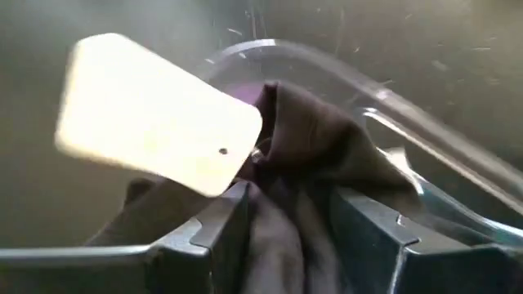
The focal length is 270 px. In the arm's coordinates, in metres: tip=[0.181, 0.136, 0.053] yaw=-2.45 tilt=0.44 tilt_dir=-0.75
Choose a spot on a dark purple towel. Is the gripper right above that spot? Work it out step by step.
Dark purple towel: at (315, 140)
Spot straight below the gripper: (290, 192)
Offset right in the picture ≈ 0.009 m
Offset up in the picture ≈ 0.021 m
Picture right, in the arm's axes = (cos(yaw), sin(yaw)) = (cos(-2.45), sin(-2.45)) = (-0.770, -0.638)
Picture up, in the arm's axes = (-sin(yaw), cos(yaw)) = (0.638, -0.770)
Move = offset right × picture right + offset up × picture up = 0.009 × (-0.770, -0.638) + 0.021 × (0.638, -0.770) = (0.006, -0.022) m
Target = tip + move = (0.181, 0.136) + (0.006, -0.022) = (0.187, 0.114) m
Length of the move = √(0.006² + (-0.022)²) = 0.023 m
Lined up (within 0.02 m)? 0.023 ≥ 0.02, so no
